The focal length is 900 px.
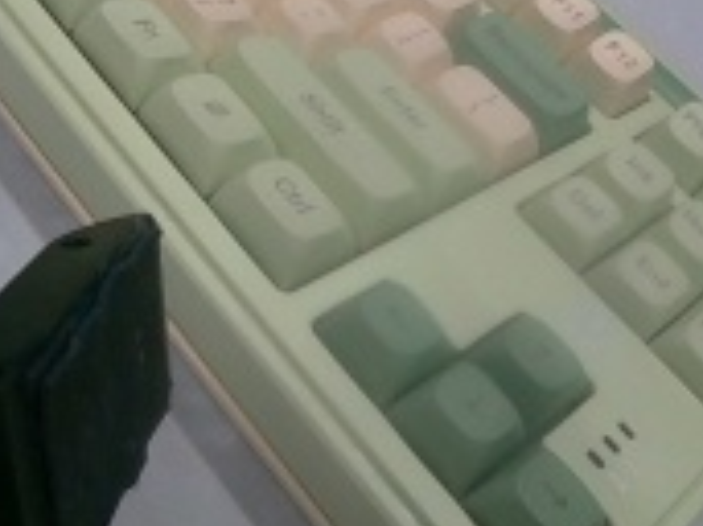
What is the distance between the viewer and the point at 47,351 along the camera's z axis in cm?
7.2

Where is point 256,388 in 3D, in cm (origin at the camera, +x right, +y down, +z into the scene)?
(-1.6, 2.1, 15.1)

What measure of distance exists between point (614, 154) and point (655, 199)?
14mm

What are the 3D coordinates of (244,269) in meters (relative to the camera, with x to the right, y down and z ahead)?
(-0.018, 0.001, 0.155)

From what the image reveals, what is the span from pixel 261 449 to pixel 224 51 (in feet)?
0.262

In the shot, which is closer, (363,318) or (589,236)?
(363,318)

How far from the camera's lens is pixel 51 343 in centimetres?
7.3

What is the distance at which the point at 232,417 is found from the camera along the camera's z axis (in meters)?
0.156

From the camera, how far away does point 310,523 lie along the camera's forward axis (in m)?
0.154

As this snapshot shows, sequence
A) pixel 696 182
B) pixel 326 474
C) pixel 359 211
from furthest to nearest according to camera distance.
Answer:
pixel 696 182
pixel 359 211
pixel 326 474

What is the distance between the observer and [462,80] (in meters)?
0.195

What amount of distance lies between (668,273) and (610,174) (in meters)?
0.025

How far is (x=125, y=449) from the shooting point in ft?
0.287

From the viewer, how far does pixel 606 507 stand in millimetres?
149

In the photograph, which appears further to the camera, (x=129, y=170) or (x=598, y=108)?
(x=598, y=108)

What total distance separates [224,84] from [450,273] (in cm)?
5.6

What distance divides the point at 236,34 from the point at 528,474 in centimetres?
10.4

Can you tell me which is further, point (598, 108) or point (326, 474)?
point (598, 108)

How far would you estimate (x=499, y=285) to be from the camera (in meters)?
0.172

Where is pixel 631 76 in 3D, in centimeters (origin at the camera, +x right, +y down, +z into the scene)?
(6.7, -4.5, 21.1)

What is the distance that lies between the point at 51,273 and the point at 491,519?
0.083m

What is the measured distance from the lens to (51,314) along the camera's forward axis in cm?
7.6

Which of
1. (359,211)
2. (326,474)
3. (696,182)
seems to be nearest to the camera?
(326,474)
